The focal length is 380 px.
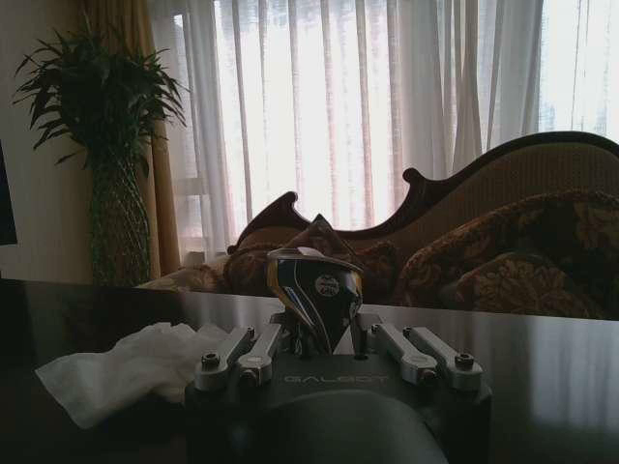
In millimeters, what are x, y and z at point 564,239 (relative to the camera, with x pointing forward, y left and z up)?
(1129, -780, -15)

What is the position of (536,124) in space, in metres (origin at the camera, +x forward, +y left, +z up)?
(1.892, -1.165, 0.558)

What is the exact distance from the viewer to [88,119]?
1807 millimetres

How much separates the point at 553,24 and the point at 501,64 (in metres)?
0.270

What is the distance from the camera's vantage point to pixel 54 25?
242.5cm

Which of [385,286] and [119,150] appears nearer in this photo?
[385,286]

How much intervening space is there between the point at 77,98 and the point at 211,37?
1013 mm

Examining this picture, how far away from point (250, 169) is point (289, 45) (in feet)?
2.557

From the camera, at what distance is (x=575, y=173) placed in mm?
1290

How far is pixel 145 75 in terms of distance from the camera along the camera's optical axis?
182.6cm

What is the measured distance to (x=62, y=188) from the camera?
8.152 ft

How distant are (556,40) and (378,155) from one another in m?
0.997

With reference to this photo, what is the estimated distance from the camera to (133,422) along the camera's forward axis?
22.6 cm

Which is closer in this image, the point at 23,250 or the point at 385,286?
the point at 385,286

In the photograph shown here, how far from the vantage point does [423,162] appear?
6.806 ft

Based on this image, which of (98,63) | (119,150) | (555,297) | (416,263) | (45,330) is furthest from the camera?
(119,150)

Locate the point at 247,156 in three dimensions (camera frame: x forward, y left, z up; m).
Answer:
(2.429, 0.375, 0.504)

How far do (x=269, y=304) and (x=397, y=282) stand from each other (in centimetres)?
100.7

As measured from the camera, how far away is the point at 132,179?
195.6cm

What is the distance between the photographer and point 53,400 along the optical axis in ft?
0.834

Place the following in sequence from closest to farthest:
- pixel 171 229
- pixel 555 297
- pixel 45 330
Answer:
1. pixel 45 330
2. pixel 555 297
3. pixel 171 229

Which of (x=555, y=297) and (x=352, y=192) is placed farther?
(x=352, y=192)

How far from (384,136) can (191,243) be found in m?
1.514
